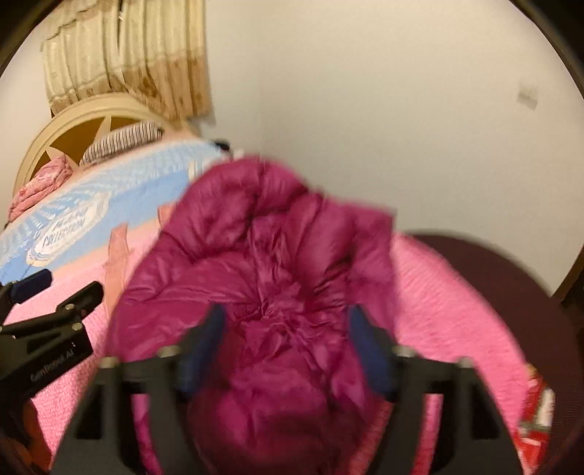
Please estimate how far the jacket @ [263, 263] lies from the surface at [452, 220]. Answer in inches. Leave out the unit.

42.6

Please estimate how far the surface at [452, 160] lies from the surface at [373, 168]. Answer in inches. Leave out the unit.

18.9

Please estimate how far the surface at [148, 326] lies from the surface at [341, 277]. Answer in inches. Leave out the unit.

5.5

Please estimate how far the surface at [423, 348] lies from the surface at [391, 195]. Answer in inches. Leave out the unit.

45.3

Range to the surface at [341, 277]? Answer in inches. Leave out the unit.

5.6

